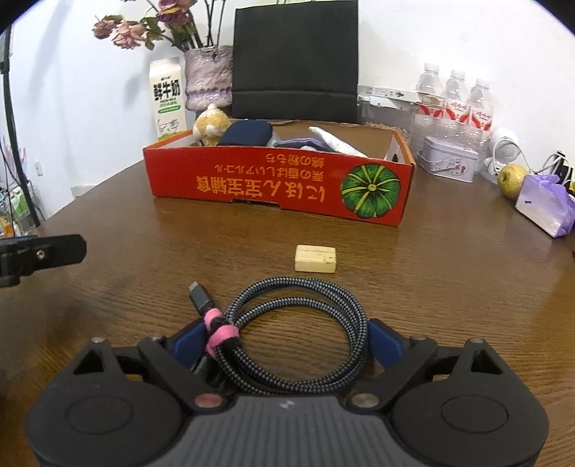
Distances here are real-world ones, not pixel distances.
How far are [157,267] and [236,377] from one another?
14.3cm

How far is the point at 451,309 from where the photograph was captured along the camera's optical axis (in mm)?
172

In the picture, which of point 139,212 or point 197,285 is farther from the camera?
point 139,212

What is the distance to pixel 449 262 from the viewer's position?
21.8cm

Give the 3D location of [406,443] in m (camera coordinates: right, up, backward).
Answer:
(0.023, -0.036, -0.040)

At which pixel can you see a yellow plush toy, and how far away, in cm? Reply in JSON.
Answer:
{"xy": [210, 124], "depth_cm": 35.1}

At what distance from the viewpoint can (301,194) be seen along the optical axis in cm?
27.1

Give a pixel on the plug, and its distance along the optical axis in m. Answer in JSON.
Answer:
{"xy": [199, 296], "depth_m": 0.146}

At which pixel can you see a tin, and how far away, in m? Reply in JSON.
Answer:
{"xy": [449, 160], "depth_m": 0.396}

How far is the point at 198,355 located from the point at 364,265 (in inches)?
5.93

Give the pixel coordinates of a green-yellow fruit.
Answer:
(512,180)

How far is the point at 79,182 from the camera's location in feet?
2.901

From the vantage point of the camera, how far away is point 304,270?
205mm

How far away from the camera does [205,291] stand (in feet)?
0.493

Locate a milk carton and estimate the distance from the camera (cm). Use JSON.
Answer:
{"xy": [167, 97], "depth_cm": 45.2}

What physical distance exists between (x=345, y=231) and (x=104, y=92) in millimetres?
943

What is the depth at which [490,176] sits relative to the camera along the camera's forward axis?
1.457ft

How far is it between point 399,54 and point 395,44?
0.024m

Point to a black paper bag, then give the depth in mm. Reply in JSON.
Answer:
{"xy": [295, 61], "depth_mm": 398}

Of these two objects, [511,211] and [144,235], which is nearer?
[144,235]

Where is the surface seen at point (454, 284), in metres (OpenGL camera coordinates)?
(0.140, -0.021, -0.193)

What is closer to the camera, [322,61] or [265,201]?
[265,201]

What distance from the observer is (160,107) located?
45.8 cm
